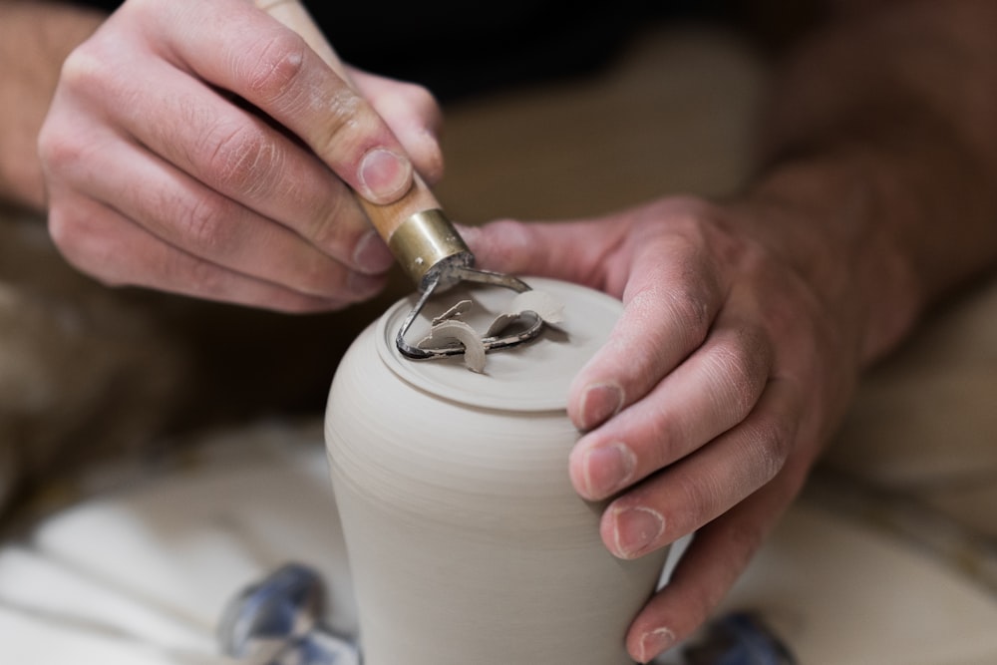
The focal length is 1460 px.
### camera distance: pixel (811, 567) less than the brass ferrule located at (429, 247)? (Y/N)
N

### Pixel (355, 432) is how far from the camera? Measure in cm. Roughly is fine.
approx. 31 cm

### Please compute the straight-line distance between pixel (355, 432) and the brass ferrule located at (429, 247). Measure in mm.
approx. 43 mm

